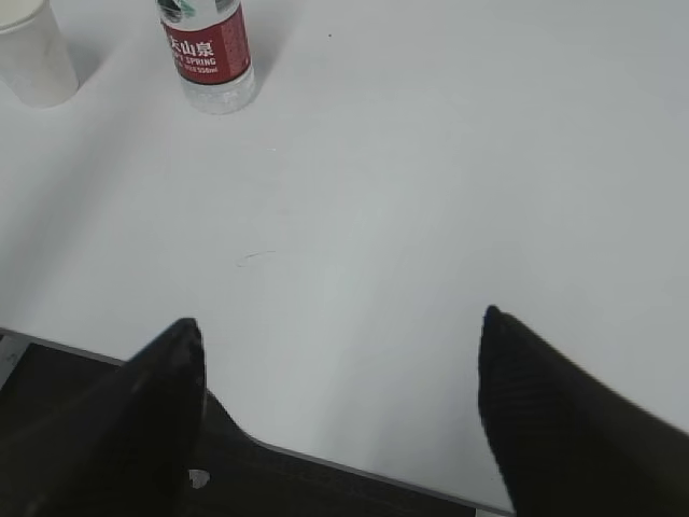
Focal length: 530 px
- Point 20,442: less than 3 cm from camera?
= No
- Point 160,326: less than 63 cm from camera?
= Yes
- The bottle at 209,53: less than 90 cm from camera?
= Yes
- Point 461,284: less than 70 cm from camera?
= Yes
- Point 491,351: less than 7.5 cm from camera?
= No
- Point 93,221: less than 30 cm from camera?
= No
